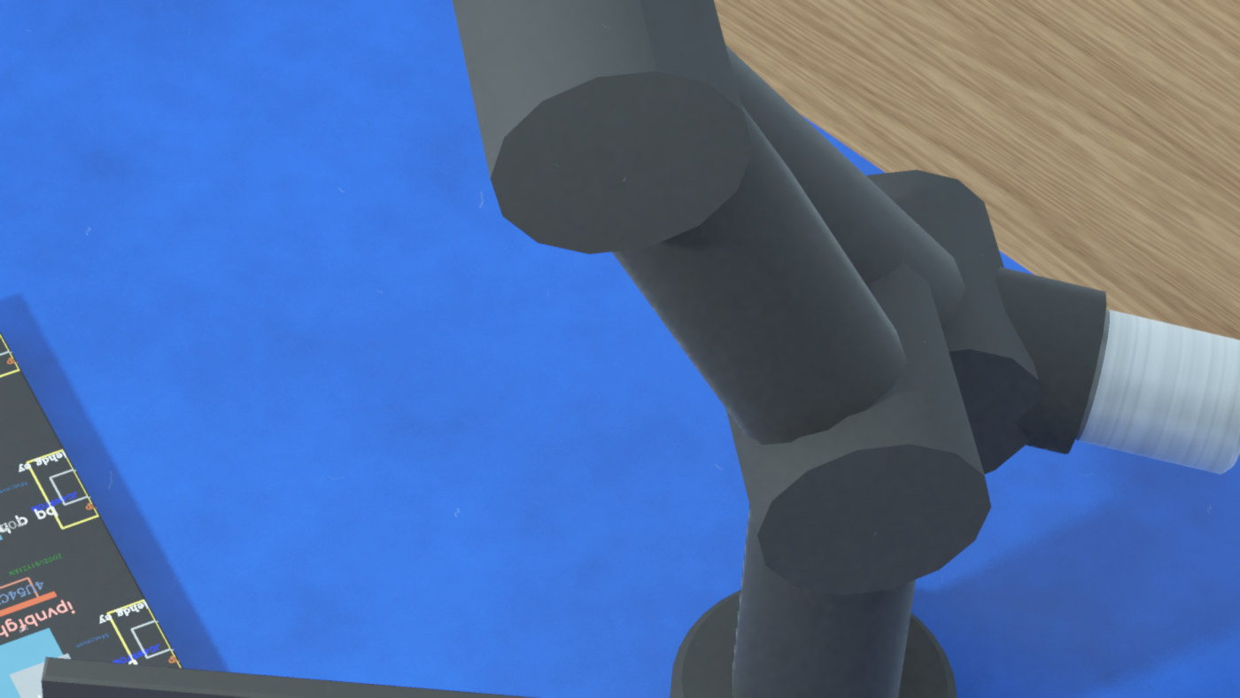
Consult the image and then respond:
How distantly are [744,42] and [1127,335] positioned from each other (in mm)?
1602

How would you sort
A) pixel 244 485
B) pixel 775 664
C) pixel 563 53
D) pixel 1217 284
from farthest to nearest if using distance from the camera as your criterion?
pixel 1217 284
pixel 244 485
pixel 775 664
pixel 563 53

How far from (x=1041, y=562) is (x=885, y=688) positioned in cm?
14.8

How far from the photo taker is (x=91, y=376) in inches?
75.83

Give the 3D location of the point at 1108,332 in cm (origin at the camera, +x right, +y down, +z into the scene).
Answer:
(18.7, -0.6, 176.5)

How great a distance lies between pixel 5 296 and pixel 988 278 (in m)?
0.446

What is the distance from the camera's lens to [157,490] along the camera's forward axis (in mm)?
1888

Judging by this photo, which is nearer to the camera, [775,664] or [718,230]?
[718,230]

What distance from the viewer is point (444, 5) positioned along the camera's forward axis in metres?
2.077

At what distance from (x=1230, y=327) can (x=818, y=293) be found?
1.648m

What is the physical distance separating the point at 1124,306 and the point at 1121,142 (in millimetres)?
157

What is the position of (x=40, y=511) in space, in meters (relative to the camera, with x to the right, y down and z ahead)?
(-0.232, 0.065, 1.842)

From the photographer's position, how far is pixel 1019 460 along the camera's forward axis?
75.53 inches

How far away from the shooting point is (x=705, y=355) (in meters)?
1.592

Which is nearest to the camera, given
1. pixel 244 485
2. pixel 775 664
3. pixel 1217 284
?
pixel 775 664

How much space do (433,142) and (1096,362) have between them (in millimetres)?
389

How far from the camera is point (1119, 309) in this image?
3196 mm

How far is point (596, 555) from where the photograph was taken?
6.154 feet

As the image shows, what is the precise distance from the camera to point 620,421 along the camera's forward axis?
1923mm

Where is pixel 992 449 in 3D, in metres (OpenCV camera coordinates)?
(0.144, 0.039, 1.774)

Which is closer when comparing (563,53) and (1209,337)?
(563,53)

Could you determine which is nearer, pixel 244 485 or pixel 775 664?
pixel 775 664

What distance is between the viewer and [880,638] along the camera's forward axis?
5.674 ft
